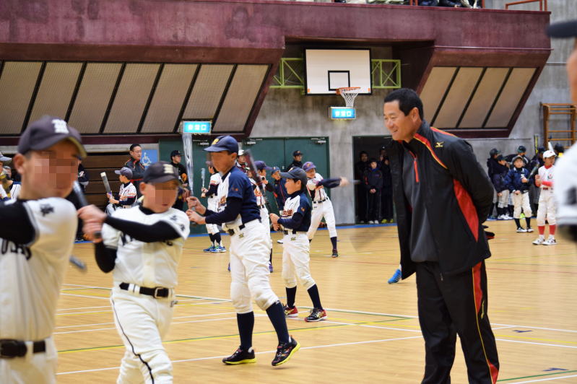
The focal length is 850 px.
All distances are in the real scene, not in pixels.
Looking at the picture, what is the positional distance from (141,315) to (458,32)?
89.6 ft

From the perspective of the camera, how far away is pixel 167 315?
562 cm

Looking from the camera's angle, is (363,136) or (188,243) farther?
(363,136)

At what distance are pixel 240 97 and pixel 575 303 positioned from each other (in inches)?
747

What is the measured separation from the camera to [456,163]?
19.1ft

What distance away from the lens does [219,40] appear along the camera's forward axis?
2702 cm

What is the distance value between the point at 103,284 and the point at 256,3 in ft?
45.5

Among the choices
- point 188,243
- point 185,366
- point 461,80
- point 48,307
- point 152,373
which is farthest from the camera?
point 461,80

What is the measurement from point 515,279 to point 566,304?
10.4ft

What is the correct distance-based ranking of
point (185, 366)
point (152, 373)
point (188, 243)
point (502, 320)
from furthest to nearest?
point (188, 243) → point (502, 320) → point (185, 366) → point (152, 373)

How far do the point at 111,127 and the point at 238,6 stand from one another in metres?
5.81

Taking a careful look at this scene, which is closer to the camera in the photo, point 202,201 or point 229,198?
point 229,198

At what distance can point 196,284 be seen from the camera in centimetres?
1578

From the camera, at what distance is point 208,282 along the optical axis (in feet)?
52.3

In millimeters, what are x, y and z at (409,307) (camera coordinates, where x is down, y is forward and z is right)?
(1651, 12141, 1739)

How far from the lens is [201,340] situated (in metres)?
10.1

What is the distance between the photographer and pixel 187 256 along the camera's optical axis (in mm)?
21719

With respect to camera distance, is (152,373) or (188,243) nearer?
(152,373)

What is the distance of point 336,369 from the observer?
819 cm

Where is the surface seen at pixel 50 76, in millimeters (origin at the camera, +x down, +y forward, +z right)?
(-3502, 25750, -7245)

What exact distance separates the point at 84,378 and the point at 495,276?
940cm

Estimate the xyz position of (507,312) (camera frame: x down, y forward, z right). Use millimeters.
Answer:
(1612, 11289, 2917)

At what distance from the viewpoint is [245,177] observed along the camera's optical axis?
29.2ft
